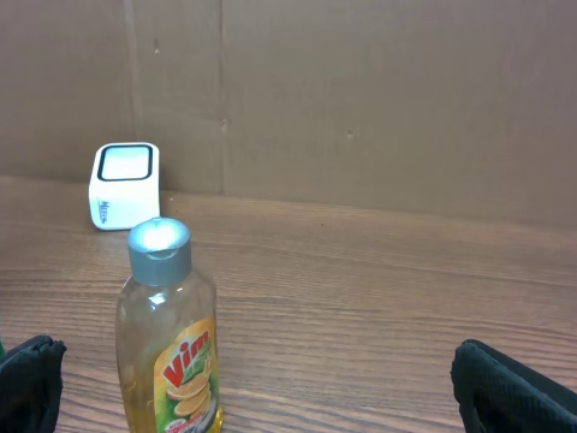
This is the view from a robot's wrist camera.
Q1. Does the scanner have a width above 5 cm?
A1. yes

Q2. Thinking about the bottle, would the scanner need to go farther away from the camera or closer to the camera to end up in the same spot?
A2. closer

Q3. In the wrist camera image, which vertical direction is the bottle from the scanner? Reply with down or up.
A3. down

